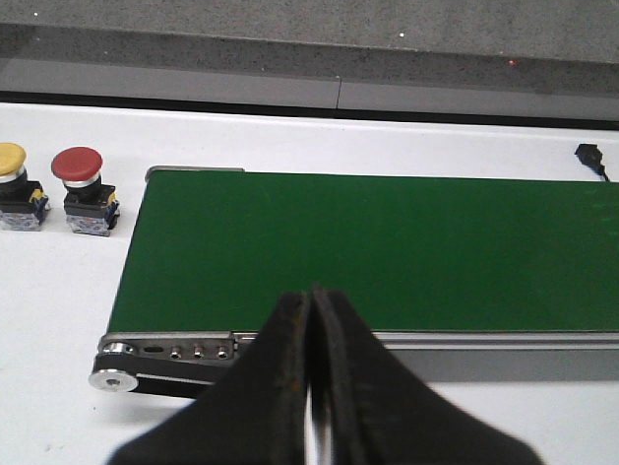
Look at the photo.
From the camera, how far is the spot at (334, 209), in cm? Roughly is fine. 38cm.
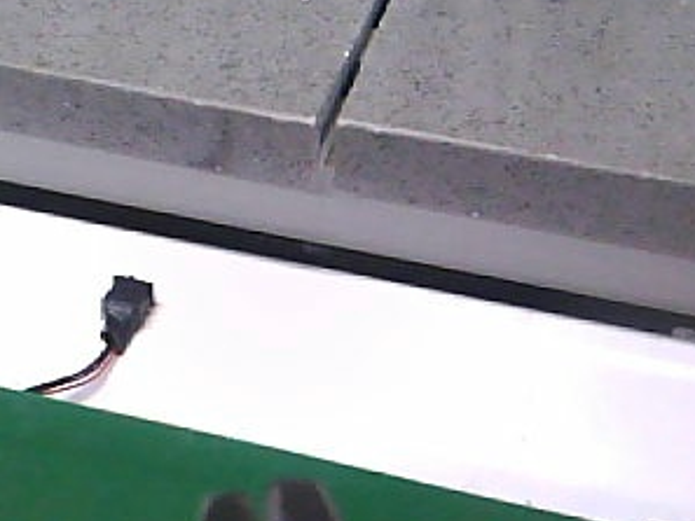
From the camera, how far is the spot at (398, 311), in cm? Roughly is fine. 56cm.
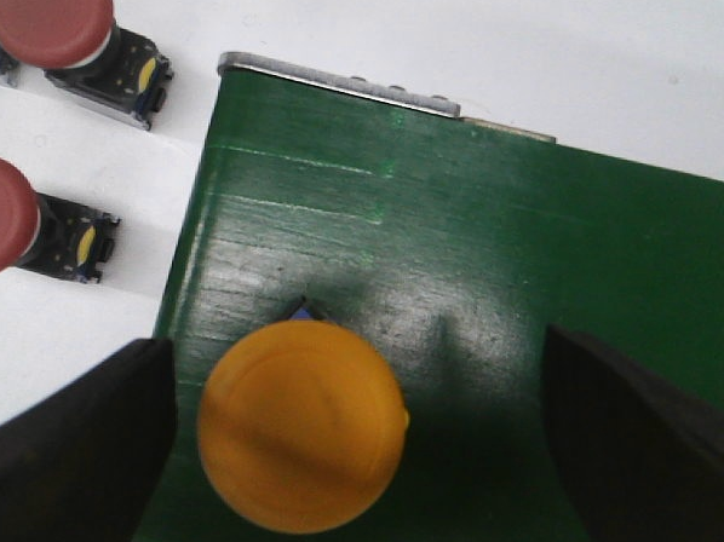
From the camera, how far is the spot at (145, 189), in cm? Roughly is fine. 25cm.
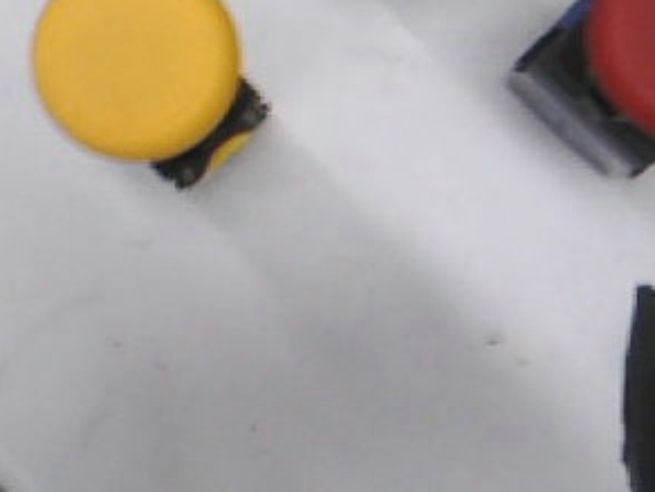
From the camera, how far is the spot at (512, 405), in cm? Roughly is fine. 27cm.
